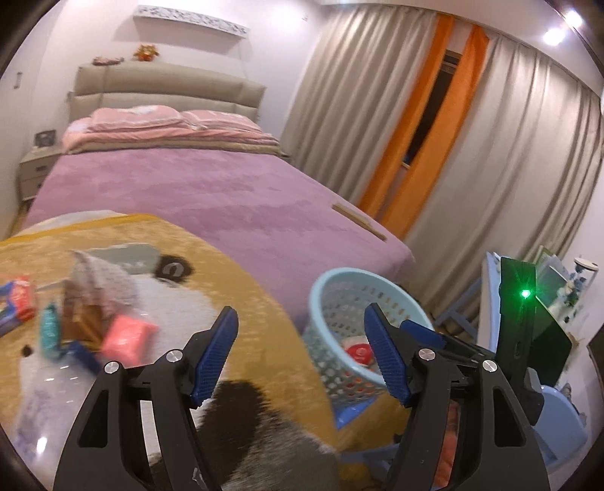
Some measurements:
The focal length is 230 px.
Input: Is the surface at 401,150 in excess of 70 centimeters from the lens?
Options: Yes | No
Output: Yes
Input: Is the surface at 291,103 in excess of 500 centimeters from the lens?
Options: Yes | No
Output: No
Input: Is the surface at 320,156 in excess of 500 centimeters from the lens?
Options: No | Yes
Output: No
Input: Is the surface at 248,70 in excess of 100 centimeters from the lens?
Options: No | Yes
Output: Yes
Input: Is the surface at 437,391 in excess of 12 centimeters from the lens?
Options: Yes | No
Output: No
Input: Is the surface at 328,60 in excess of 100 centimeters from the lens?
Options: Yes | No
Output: Yes
